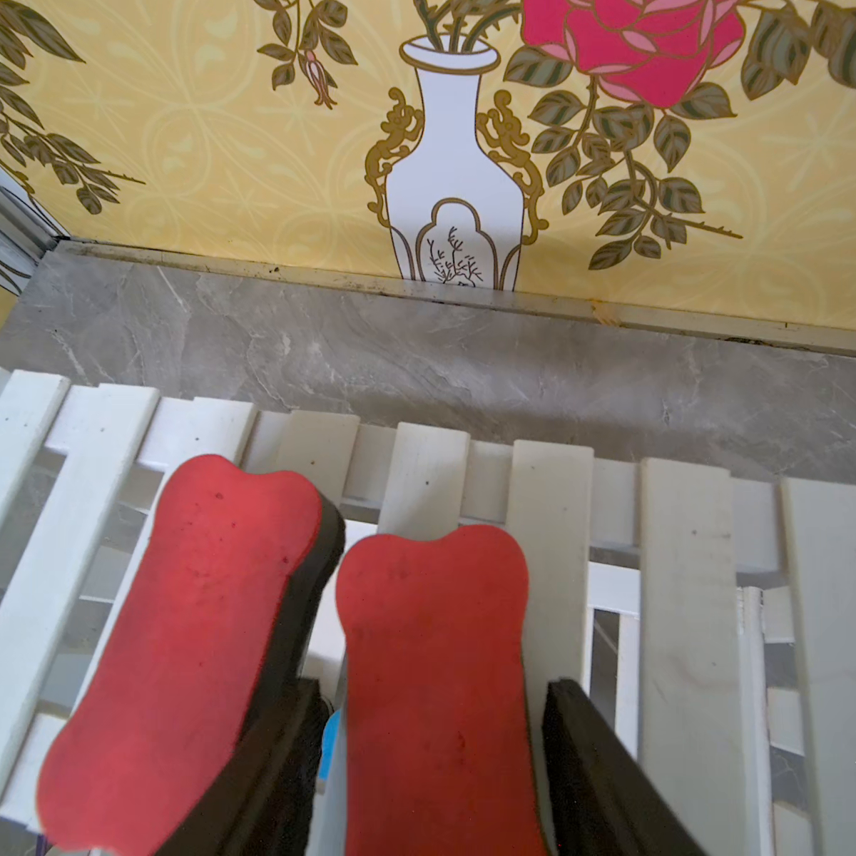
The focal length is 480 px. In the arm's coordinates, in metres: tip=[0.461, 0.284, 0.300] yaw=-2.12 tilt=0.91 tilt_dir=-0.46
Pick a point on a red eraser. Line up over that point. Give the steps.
Red eraser: pixel (431, 614)
Spot straight below the gripper: (425, 706)
Gap right in the picture: about 0.002 m
Gap up in the picture: about 0.015 m
Picture right, in the arm's axes = (cos(yaw), sin(yaw)) = (cos(-2.12), sin(-2.12)) = (-0.522, -0.853)
Picture up, in the arm's axes = (-sin(yaw), cos(yaw)) = (0.853, -0.522)
Move = gap right * picture right + gap up * picture up = 0.002 * (-0.522, -0.853) + 0.015 * (0.853, -0.522) = (0.012, -0.010) m
Goal = tip + move = (0.461, 0.284) + (0.012, -0.010) = (0.473, 0.274) m
Length of the move = sqrt(0.012^2 + (-0.010)^2) = 0.016 m
Already lined up (within 0.02 m)? 0.016 < 0.02, so yes
